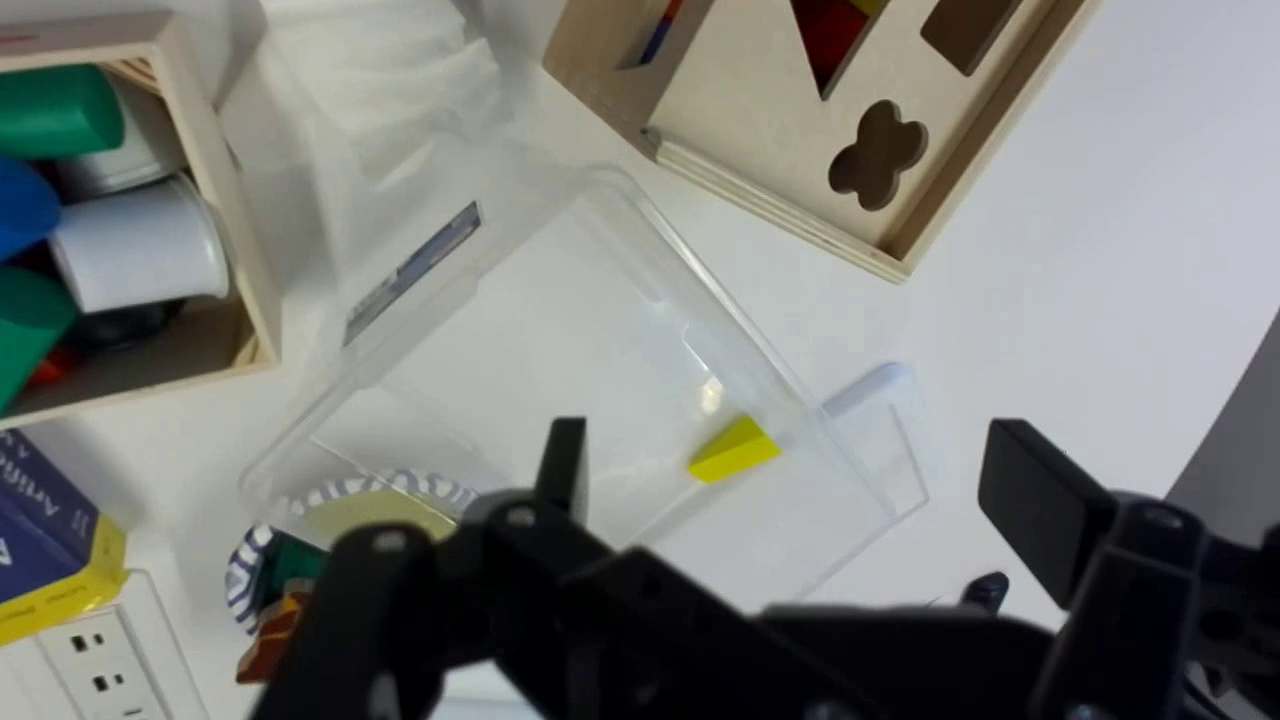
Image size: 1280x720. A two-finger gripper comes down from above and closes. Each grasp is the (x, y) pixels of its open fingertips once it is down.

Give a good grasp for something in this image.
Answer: [[726, 410], [735, 485]]

